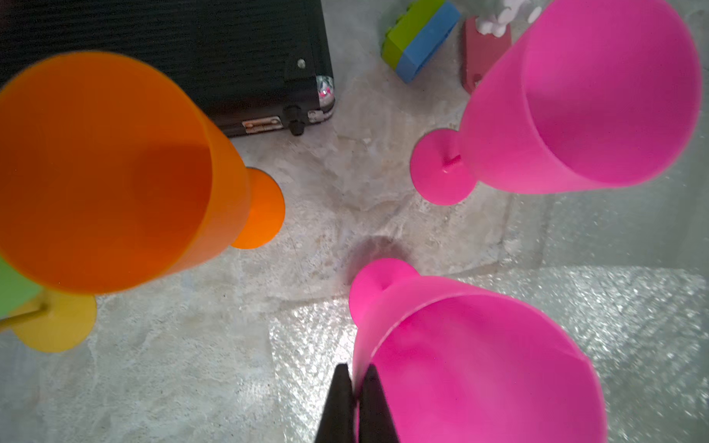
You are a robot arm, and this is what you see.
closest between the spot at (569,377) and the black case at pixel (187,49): spot at (569,377)
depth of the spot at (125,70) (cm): 9.7
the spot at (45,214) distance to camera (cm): 10.4
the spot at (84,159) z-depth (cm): 12.0
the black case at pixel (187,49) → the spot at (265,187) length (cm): 11.5
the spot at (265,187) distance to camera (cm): 25.6
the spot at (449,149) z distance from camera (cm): 27.2
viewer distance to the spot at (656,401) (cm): 29.3
